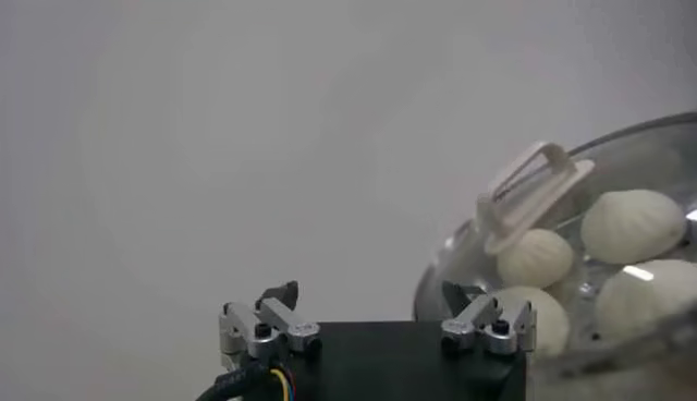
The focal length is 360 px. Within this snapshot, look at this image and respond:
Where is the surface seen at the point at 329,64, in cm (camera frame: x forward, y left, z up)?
(59.7, 3.8, 23.2)

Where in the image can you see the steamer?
(642, 130)

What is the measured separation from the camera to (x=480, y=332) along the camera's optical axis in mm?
161

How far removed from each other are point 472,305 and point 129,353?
564mm

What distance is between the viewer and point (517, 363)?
0.144 m

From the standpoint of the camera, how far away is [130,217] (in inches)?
21.19

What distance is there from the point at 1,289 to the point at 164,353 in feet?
0.795

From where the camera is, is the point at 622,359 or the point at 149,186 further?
the point at 149,186

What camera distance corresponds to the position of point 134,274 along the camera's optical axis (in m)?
0.541

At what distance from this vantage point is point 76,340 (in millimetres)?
528

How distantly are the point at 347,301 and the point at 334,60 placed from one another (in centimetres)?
40.3

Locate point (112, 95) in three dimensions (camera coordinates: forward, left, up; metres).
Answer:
(0.532, 0.359, 0.163)

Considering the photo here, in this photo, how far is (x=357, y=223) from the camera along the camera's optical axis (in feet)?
1.979

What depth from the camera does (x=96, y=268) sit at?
1.742 feet

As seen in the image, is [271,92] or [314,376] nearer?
[314,376]

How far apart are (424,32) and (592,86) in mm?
357

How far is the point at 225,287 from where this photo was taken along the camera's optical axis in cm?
56.5

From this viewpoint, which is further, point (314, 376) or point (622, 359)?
point (622, 359)

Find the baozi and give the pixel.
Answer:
[632, 225]
